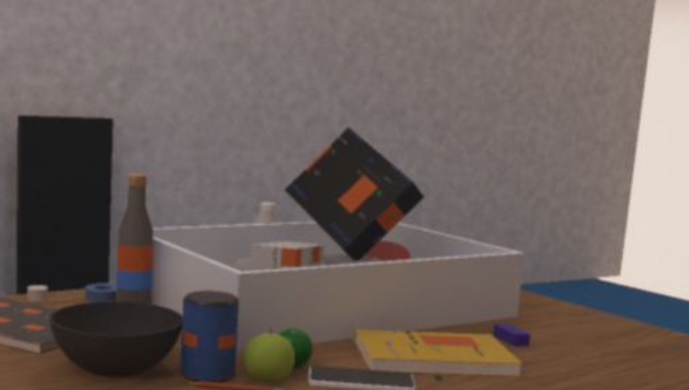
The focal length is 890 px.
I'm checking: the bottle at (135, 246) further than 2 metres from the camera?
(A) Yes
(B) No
(B)
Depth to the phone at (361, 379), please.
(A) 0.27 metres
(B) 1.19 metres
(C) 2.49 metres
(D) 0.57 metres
(B)
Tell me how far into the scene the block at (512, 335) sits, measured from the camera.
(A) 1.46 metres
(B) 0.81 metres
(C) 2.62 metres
(A)
